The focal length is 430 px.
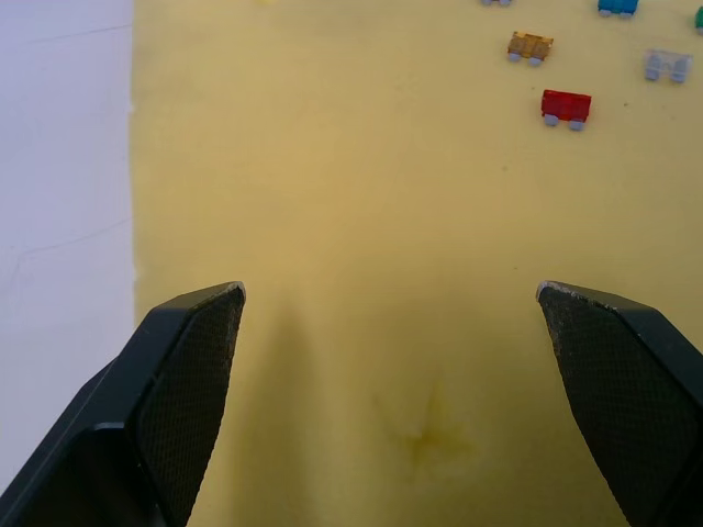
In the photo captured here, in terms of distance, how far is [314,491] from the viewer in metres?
0.097

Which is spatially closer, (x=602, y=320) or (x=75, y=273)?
(x=602, y=320)

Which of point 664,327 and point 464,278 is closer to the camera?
point 664,327

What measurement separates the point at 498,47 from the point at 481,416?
176mm

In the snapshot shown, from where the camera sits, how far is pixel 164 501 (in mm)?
62

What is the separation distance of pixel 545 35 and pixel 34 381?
25.0 centimetres

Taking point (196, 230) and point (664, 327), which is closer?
point (664, 327)

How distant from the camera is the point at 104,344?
0.414 feet

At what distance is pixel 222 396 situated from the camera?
8.4cm

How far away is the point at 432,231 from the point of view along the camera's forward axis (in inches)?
5.47

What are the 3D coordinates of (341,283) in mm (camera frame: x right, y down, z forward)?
(-2, 7, 129)

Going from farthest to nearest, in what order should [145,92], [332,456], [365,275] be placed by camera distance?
[145,92], [365,275], [332,456]

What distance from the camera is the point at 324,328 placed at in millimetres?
121

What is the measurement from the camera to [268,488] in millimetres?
98

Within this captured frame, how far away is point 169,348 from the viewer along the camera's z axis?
6.5cm

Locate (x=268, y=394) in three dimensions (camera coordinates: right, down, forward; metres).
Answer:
(-0.021, 0.034, 0.111)

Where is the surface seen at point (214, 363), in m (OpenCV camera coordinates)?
(-0.025, 0.019, 0.081)

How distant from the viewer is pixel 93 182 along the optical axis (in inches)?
6.70

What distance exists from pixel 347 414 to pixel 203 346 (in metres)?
0.046

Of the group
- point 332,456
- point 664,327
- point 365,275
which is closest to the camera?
point 664,327

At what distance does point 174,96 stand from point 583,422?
0.205 m

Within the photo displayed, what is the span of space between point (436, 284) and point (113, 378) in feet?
0.288
